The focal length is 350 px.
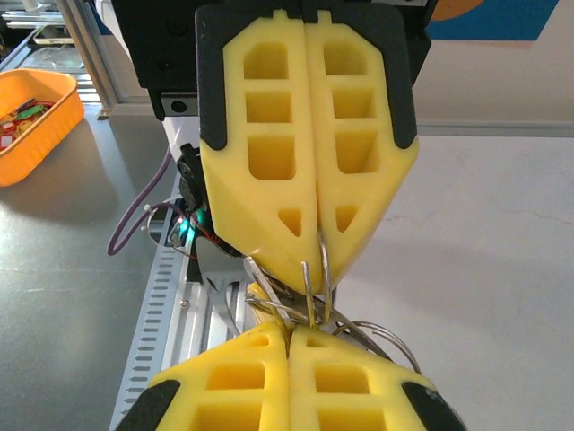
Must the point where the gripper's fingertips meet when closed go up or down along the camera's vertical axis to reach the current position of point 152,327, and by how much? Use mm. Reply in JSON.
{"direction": "down", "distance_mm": 99}

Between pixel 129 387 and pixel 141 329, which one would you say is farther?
pixel 141 329

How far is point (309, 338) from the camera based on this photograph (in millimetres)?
82

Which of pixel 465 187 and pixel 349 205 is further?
pixel 465 187

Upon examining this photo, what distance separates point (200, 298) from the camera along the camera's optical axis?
0.442m

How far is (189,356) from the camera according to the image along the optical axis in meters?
0.397

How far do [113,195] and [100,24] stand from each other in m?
0.301

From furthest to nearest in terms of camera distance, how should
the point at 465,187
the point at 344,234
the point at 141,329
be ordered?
the point at 465,187 > the point at 141,329 > the point at 344,234

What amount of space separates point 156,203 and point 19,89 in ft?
1.274

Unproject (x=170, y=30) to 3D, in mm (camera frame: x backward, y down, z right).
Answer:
(-104, -55, -34)

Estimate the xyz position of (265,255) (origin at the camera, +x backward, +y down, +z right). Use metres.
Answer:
(-0.083, 0.009, -0.005)

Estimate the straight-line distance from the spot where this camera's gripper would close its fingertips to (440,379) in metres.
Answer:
0.370

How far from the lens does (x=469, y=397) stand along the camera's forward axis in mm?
375

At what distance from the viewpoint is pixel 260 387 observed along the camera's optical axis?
0.072 meters

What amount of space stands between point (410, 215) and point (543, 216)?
0.208m

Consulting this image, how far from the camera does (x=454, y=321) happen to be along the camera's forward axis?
42.9 centimetres

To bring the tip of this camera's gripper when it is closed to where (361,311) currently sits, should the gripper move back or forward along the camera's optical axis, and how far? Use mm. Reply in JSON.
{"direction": "forward", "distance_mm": 342}

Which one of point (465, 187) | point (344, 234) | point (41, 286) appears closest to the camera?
point (344, 234)

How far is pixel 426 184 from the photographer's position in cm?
57.4

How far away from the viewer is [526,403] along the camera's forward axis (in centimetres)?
37.2

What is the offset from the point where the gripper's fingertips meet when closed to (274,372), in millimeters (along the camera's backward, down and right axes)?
(27, -4, -3)

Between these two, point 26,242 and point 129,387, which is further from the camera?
point 26,242

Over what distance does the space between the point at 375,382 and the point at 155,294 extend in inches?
16.80

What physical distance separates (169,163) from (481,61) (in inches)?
23.51

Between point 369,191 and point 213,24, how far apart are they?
0.053 m

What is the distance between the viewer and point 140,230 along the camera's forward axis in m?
0.506

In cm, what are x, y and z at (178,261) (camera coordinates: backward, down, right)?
(-47.4, 6.2, -14.4)
